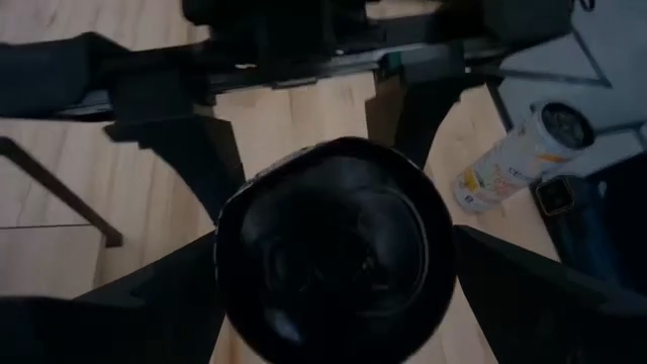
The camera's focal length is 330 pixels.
- Tell me the sideways offset of the lid seen at column 334, row 252 relative to the end effector. Use a full sentence.
- The off-center distance of the lid seen at column 334, row 252 from the gripper centerline is 8 mm left.
- Tell me the distance from the camera to the lid seen at column 334, row 252. Use a full sentence.
- The distance from the camera to the lid seen at column 334, row 252 comes out to 77 mm.
